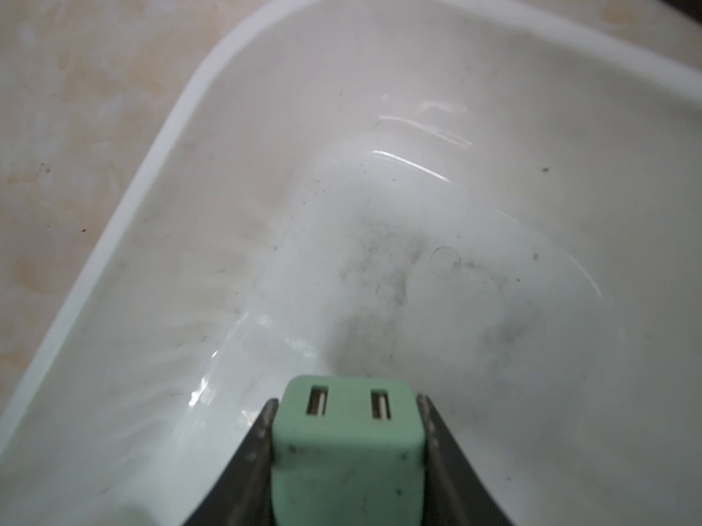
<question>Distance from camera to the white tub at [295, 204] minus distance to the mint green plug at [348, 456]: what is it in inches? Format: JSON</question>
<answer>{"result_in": 2.7}</answer>
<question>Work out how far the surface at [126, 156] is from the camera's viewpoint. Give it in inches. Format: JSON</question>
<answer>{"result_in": 5.9}</answer>
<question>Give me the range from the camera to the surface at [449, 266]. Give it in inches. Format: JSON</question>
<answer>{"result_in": 4.8}</answer>
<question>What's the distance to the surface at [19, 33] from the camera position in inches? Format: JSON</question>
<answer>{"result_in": 6.6}</answer>
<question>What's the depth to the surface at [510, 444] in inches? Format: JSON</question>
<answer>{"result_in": 4.6}</answer>
